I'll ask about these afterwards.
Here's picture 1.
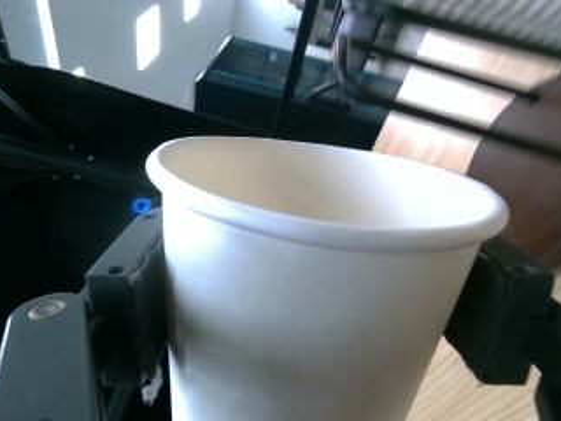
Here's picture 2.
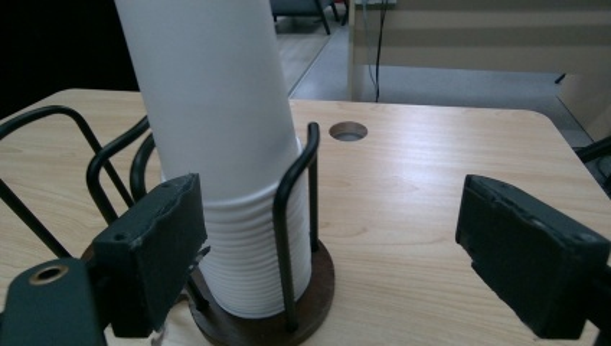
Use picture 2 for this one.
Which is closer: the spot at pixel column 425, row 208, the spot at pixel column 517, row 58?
It looks like the spot at pixel column 425, row 208 is nearer.
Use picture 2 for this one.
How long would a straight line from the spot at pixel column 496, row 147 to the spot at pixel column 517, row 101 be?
Somewhere around 184 cm.
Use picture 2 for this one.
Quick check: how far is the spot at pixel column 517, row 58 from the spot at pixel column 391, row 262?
Roughly 148 cm.
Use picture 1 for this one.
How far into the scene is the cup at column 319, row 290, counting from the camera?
5 cm.
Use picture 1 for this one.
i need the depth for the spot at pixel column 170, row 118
I'd estimate 142 cm.
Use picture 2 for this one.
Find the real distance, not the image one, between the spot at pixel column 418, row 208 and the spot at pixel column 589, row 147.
The distance is about 127 cm.
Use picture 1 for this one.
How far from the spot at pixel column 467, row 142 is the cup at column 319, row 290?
roughly 29 cm
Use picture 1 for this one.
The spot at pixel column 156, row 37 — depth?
About 362 cm from the camera.
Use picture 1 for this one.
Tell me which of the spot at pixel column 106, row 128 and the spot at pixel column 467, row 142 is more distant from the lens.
The spot at pixel column 106, row 128 is the farther one.
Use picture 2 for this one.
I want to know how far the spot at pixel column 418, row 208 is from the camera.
Roughly 29 cm.
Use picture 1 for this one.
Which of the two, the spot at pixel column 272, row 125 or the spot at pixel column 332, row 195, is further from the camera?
The spot at pixel column 272, row 125 is deeper.
